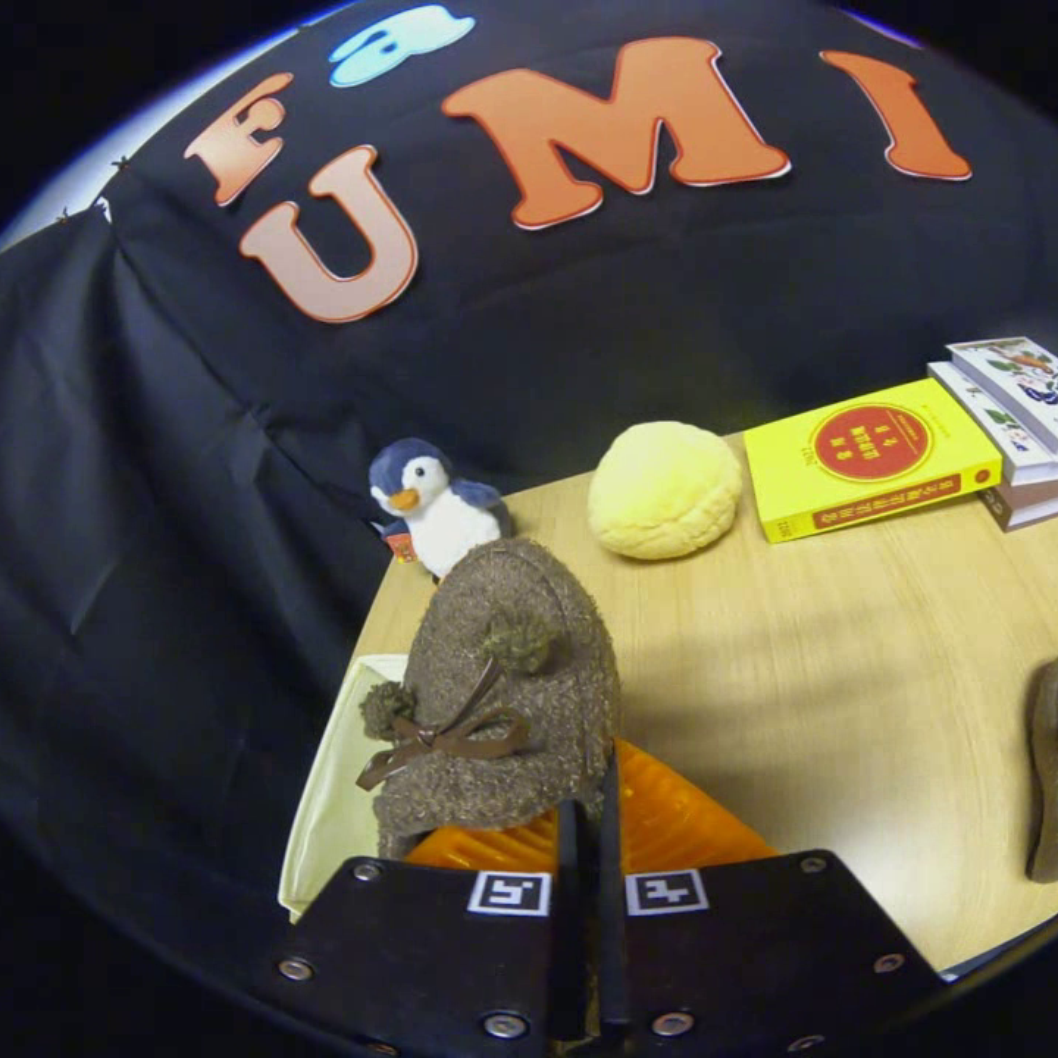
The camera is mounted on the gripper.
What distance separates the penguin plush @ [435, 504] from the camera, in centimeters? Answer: 57.1
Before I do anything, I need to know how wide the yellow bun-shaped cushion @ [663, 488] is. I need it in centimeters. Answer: 15.7
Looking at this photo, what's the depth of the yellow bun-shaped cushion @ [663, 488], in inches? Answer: 18.4
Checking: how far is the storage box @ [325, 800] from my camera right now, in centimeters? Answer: 27.6
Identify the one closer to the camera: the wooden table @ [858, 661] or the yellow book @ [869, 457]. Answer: wooden table
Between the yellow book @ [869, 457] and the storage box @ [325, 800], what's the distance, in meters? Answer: 0.619
